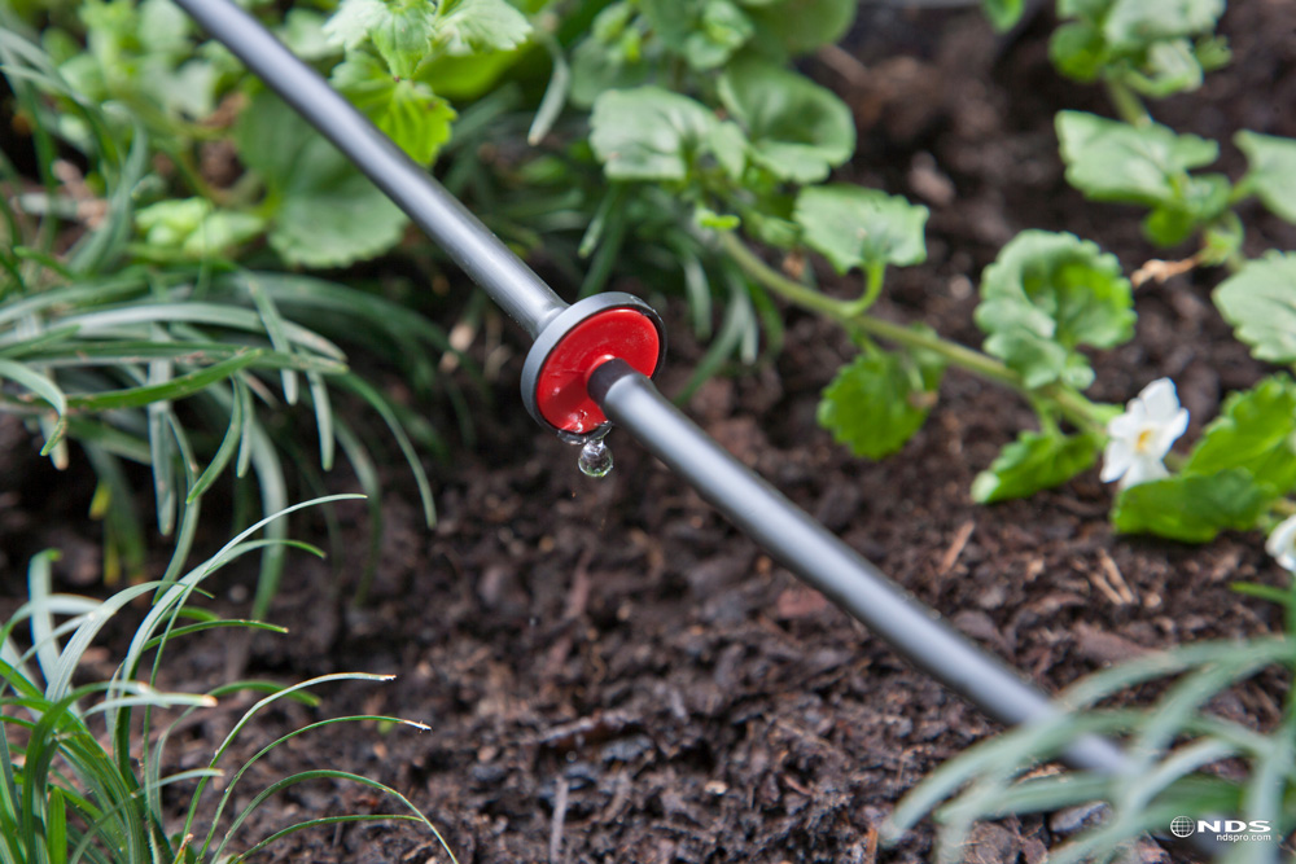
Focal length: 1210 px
**Question:** Depth reading at the white flower located at x=1143, y=435?
**Answer:** roughly 23.1 centimeters

**Question:** Tell me the distance between the camera and the black barbed fitting.
**Answer:** roughly 17.5 centimeters

**Question:** Does the green leaf located at x=312, y=191 fall at a range of less than 56 centimeters from the camera?
**Answer:** yes

